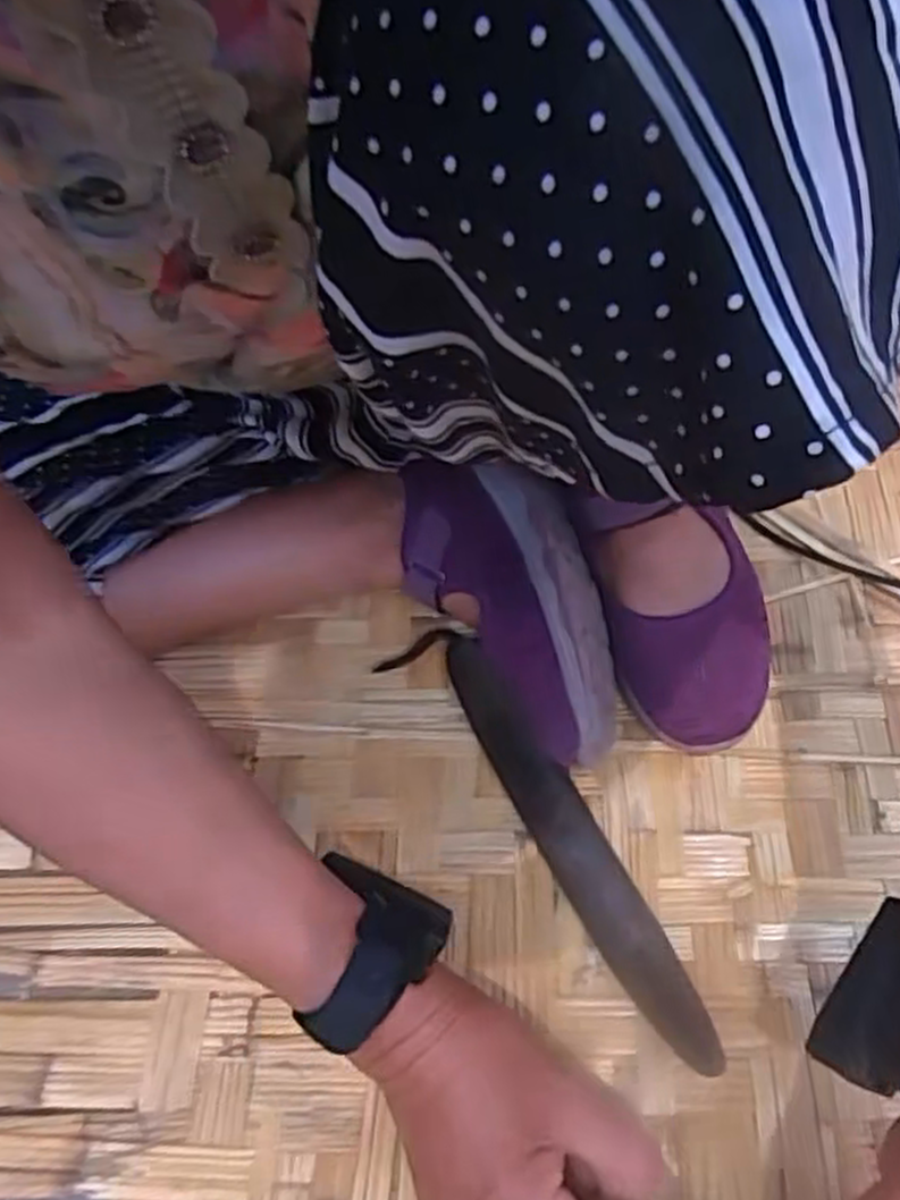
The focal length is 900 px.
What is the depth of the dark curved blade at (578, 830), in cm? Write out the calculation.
Endpoints: (447, 641), (714, 1077)
Physical size ≈ 27.1 cm
Apparent size = √((714 − 447)² + (1077 − 641)²) = 511 px
Depth = focal length × physical size / apparent size = 900 × 27.1 / 511 = 47.7 cm
